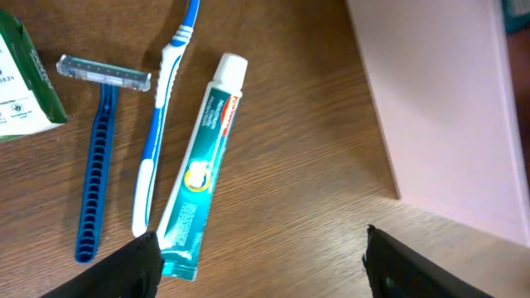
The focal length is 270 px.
From the camera's point of view, which way should the gripper move to reach the razor at [114, 77], right or left?

left

If this photo were printed as a transparency, would the toothpaste tube at [183, 222] appear on the left or right when viewed face-up?

left

Without any mirroring error, which side of the gripper does the razor at [114, 77] show up on in the camera image, right or left?

left

